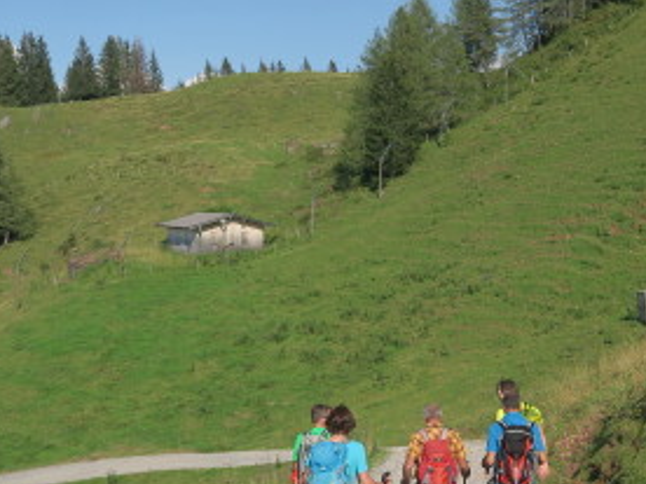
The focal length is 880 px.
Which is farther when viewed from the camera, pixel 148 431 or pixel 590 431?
pixel 148 431

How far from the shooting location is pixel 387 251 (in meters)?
46.8

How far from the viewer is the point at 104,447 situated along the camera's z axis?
34.7 meters

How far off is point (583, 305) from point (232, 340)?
1657 centimetres

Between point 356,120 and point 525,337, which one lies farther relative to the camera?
point 356,120

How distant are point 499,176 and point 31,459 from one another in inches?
1165

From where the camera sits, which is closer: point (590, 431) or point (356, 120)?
point (590, 431)

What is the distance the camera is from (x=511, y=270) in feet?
126

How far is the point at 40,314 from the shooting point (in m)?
52.2

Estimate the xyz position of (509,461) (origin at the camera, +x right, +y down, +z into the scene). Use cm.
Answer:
(226, 265, 1060)

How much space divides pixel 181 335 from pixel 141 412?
285 inches

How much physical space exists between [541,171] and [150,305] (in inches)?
901

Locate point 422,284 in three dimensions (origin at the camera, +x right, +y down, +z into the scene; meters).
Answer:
(4.68, 1.94, 40.86)

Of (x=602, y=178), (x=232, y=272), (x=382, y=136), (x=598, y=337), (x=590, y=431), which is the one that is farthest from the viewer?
(x=382, y=136)

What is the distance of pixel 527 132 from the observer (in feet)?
193

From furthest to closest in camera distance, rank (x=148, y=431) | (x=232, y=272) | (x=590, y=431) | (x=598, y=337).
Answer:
(x=232, y=272)
(x=148, y=431)
(x=598, y=337)
(x=590, y=431)

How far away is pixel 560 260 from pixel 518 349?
25.8ft

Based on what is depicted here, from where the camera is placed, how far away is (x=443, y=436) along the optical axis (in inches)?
430

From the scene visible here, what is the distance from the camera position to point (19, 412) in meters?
39.6

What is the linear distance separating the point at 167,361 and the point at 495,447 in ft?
105

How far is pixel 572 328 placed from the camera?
3133 centimetres

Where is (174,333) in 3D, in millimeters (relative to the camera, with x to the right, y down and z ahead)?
(-6980, 4333, 44592)

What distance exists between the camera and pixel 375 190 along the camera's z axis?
238 feet
